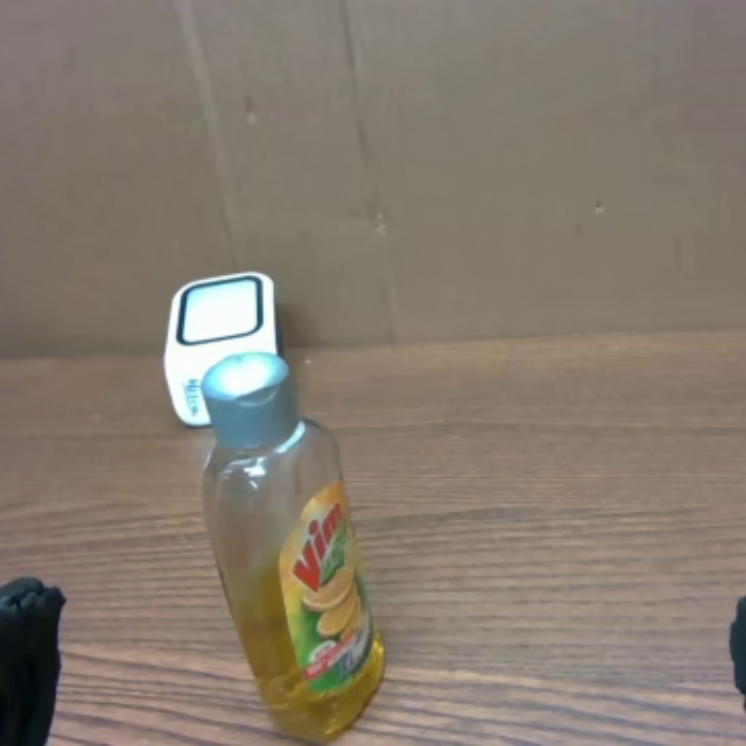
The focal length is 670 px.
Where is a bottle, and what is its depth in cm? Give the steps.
Location: (274, 488)
Endpoints: (219, 561), (350, 530)
Span in the image = sqrt((350 - 219)^2 + (561 - 530)^2) = 135 px
Real span: about 5.0 cm
Distance = focal length * real span / span in the image = 670 * 5.0 / 135 = 24.8 cm
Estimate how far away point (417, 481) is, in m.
0.442
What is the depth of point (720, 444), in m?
0.434
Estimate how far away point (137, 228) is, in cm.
66.8
